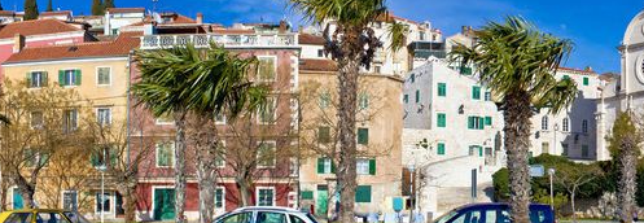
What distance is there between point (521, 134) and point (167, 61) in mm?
6343

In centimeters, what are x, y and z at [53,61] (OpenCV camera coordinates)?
(-1625, -302, 5109)

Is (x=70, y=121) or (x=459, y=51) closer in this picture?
(x=459, y=51)

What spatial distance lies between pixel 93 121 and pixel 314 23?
34.3 metres

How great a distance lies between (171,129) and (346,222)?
33.3 metres

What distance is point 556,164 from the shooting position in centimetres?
6567

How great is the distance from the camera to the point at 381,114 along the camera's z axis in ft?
181

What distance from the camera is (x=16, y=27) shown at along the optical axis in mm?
66590

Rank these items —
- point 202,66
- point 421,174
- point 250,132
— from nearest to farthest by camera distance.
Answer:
point 202,66 → point 250,132 → point 421,174

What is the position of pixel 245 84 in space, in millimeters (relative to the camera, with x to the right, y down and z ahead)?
(-1421, -493, 15729)

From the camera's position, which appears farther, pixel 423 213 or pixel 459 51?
pixel 423 213

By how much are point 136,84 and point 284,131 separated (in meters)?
30.5

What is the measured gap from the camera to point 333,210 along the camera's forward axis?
5118 cm

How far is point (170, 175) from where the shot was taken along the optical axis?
49495mm

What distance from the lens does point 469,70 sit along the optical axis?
58.4 ft

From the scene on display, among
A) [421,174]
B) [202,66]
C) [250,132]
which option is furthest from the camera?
[421,174]

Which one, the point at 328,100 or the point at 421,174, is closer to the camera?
the point at 328,100

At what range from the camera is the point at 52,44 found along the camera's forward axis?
62.4m

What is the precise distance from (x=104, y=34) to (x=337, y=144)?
3436 cm

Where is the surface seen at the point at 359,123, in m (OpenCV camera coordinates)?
(2.34, 0.77, 53.22)

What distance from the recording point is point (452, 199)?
203ft

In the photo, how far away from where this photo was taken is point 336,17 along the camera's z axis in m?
16.0

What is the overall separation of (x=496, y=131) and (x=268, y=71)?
3912 centimetres
